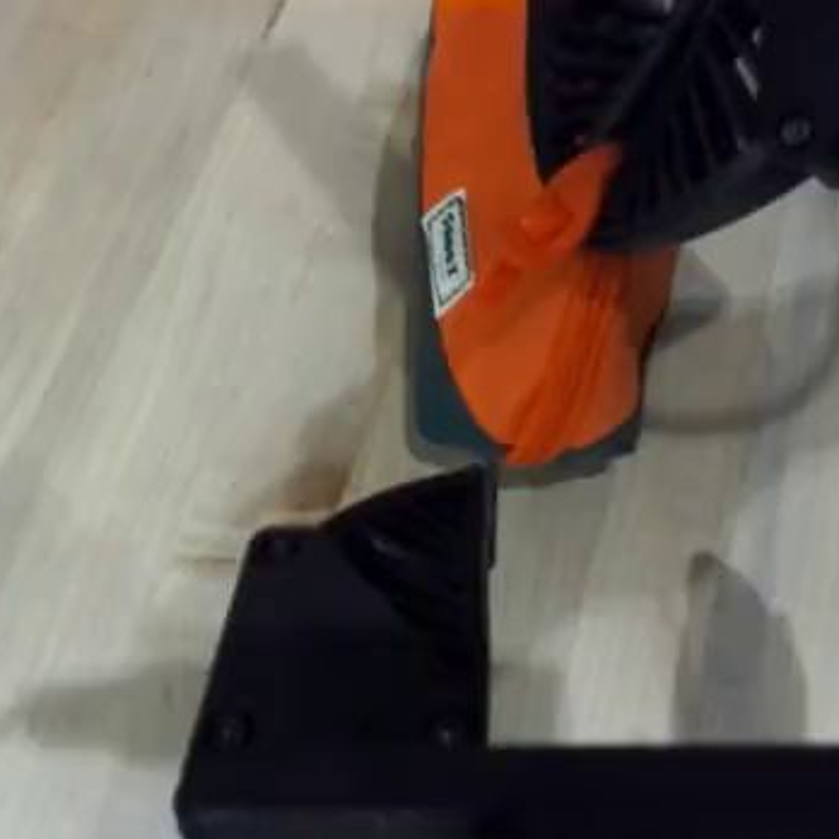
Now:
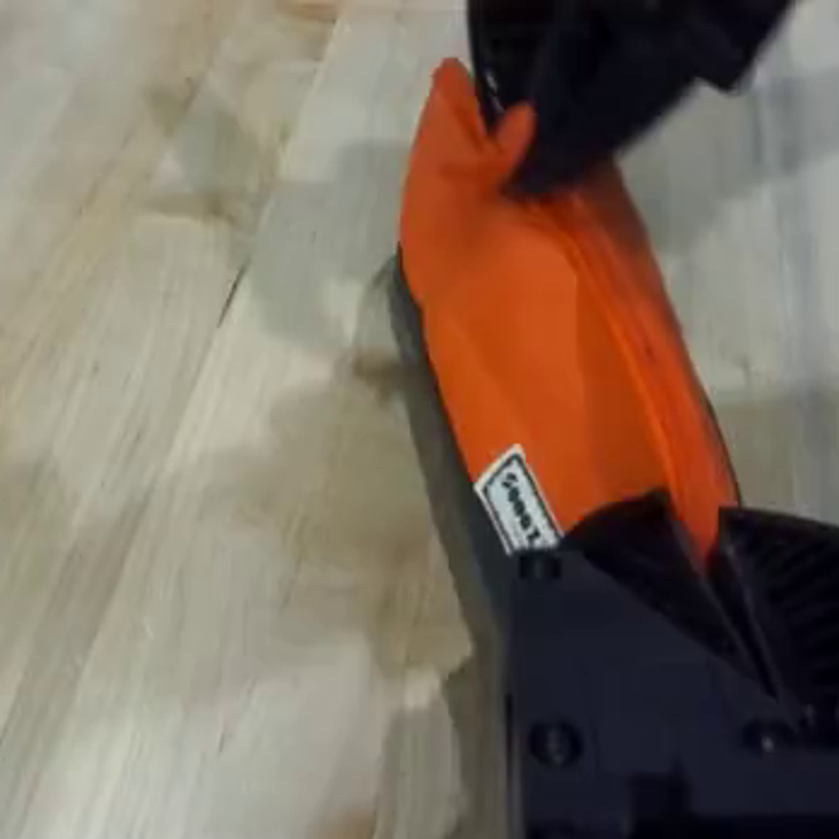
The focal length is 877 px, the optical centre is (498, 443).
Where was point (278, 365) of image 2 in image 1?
[313, 89]
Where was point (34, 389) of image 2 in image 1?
[96, 84]
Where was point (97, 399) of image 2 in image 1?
[150, 100]
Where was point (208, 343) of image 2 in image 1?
[252, 61]
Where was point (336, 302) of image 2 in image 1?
[374, 36]
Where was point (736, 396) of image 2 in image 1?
hidden
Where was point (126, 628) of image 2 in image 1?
[161, 297]
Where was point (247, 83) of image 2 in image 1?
out of view
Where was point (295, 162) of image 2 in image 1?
out of view
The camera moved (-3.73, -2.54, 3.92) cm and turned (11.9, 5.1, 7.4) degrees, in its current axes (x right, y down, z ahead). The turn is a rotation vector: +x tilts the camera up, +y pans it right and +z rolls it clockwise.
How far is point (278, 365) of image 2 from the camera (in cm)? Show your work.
Same point in image 1: (313, 89)
Lens distortion: small
Without the rotation = (313, 89) rotated by (-11.9, -5.1, -7.4) degrees = (211, 311)
Shift in x = 211 - 278 = -67 px
Pixels from centre = 211 - 498 = -287 px
Depth = (focal length · move right - pixels from centre · move ahead) / shift = (877 · (-3.73) - (-287) · 3.92) / (-67) = (-3271.21 - (-1125.04)) / (-67) = -2146.17 / (-67) = 32.0 cm
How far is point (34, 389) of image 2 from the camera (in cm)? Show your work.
Same point in image 1: (96, 84)
Lens distortion: small
Without the rotation = (96, 84) rotated by (-11.9, -5.1, -7.4) degrees = (-9, 329)
Shift in y = 329 - 389 = -60 px
Pixels from centre = 329 - 443 = -114 px
Depth = (focal length · move down - pixels from centre · move ahead) / shift = (877 · (-2.54) - (-114) · 3.92) / (-60) = (-2227.58 - (-446.88)) / (-60) = -1780.7 / (-60) = 29.7 cm
